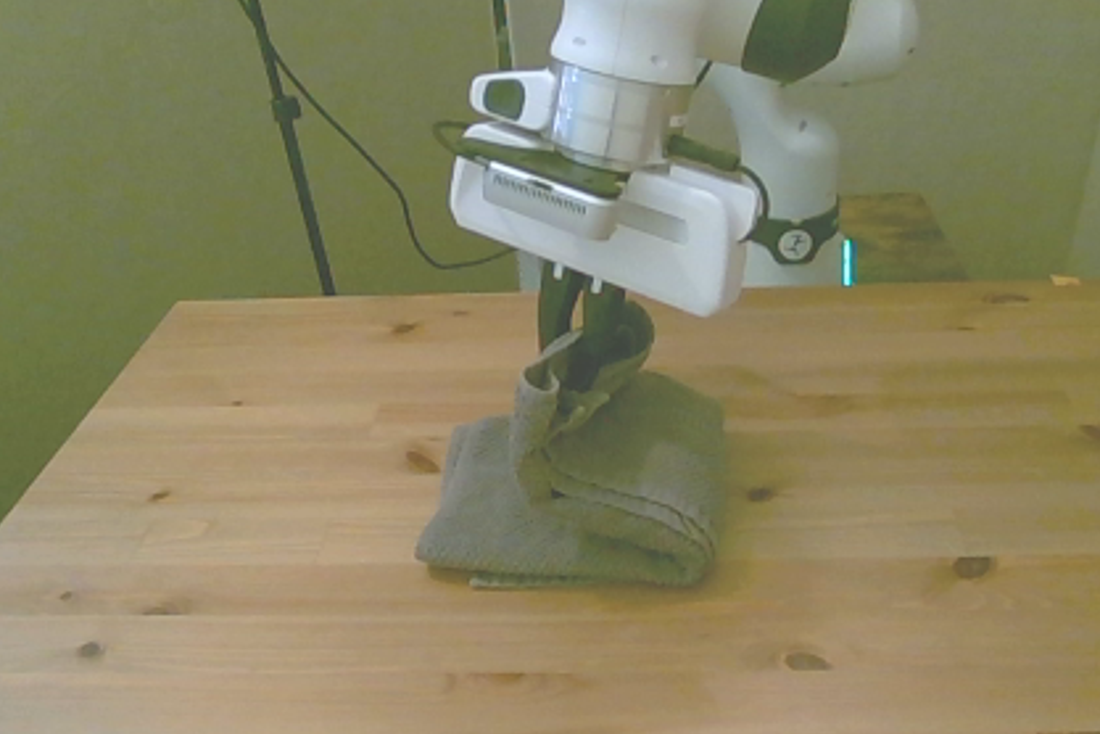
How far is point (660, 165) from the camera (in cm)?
61.5
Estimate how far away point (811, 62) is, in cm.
64.9
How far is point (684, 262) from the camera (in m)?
0.608
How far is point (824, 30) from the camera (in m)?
0.632
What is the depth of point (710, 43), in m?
0.649
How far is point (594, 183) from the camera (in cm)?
62.5
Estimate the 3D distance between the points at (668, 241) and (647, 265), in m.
0.021
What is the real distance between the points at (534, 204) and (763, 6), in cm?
18.3
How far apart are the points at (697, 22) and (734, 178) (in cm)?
8.8
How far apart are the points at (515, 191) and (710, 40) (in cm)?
15.4
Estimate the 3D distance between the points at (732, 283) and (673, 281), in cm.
3.5
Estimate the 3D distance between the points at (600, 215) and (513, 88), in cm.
9.0
